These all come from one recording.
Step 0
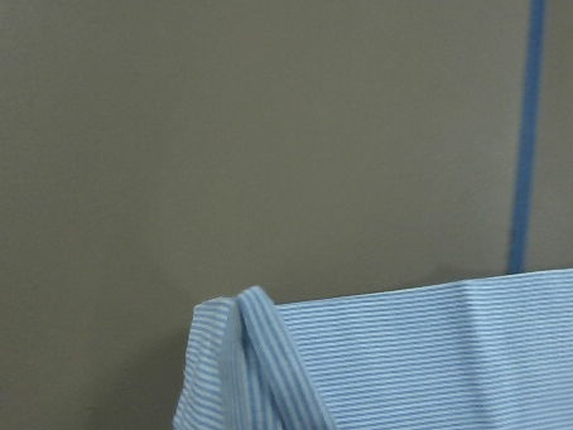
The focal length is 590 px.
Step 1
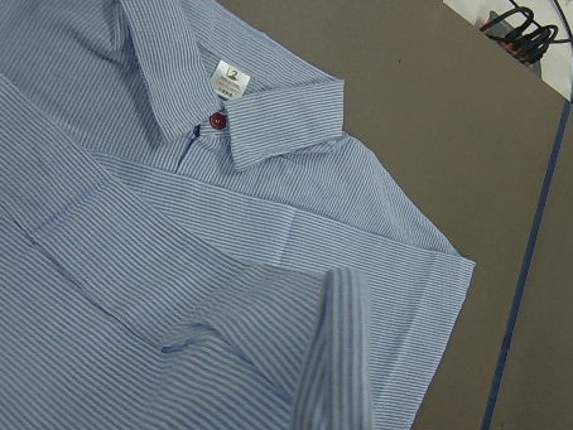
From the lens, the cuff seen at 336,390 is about 17.0 centimetres away.
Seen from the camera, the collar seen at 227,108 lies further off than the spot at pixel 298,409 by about 24.6 centimetres.
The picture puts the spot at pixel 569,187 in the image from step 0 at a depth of 34.5 centimetres.
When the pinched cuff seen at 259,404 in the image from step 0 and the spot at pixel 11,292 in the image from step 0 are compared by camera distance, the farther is the spot at pixel 11,292 in the image from step 0.
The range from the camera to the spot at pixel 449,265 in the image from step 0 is 31.9 centimetres.
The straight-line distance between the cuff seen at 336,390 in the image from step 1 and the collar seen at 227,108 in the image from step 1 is 28.7 centimetres.
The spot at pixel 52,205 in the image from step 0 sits 30.3 centimetres from the camera.
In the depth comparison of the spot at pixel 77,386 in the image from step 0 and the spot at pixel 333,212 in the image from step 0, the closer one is the spot at pixel 77,386 in the image from step 0.
